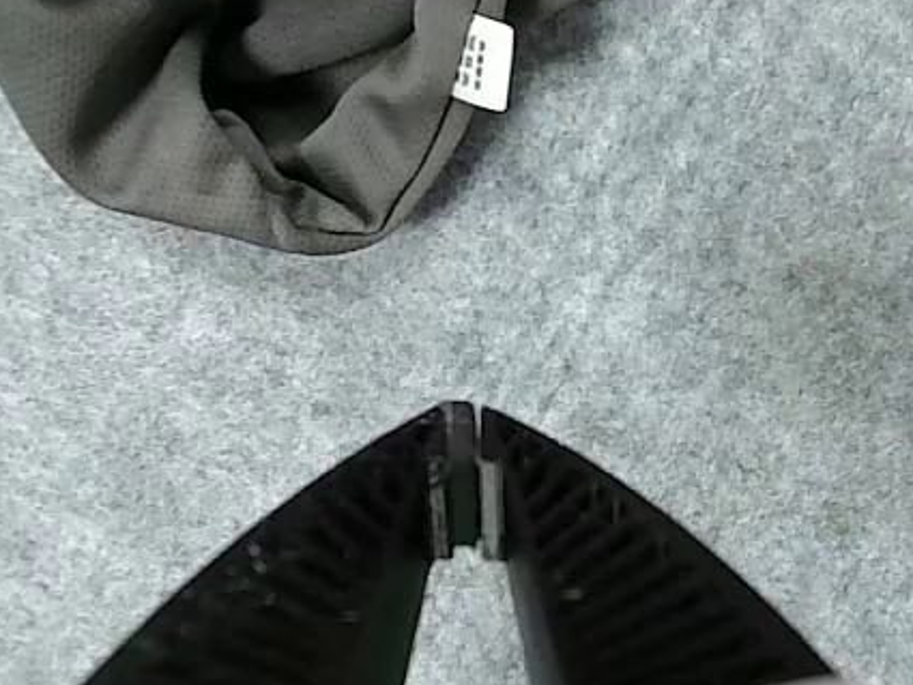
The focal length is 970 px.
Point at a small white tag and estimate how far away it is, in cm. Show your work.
Pixel: (486, 59)
Edges: (477, 107), (498, 21)
Size in pixels = √((498 - 477)² + (107 - 21)²) = 89 px
Physical size ≈ 1.5 cm
Distance = focal length · physical size / size in pixels = 970 · 1.5 / 89 = 16.3 cm
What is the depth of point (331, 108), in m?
0.20
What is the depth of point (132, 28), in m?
0.17
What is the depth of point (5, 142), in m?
0.21
